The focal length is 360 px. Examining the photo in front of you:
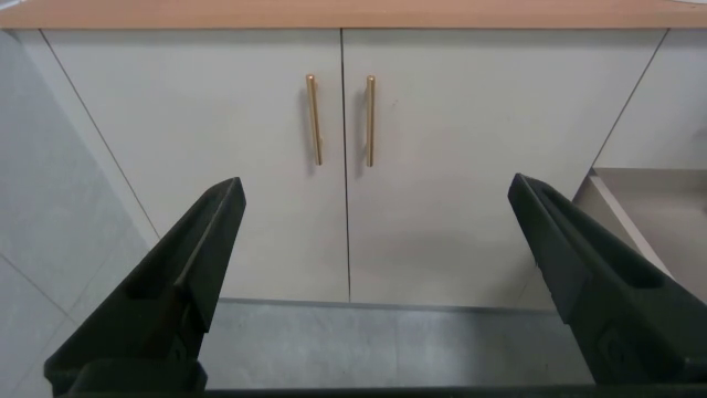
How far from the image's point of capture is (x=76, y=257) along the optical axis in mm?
519

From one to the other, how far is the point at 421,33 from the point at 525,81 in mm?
139

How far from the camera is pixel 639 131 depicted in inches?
18.20

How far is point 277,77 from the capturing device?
1.419ft

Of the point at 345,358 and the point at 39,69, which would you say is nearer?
the point at 39,69

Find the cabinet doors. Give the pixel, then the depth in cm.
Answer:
(443, 166), 51.0 cm

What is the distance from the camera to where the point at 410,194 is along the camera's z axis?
1.787 ft

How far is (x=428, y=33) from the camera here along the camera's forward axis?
38.8 cm

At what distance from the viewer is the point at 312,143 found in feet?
1.614

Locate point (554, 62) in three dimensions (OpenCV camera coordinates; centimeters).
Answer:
(22.7, -15.9, 40.6)

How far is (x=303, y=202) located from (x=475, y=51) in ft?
1.041

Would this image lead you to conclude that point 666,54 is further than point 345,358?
No

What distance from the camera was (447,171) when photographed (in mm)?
516

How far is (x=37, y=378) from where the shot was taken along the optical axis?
1.584ft

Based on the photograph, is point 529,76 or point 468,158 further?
point 468,158

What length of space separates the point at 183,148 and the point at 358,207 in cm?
26.7

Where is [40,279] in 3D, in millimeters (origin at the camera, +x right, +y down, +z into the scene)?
(-411, 100, 470)

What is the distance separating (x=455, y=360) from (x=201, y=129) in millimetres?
726
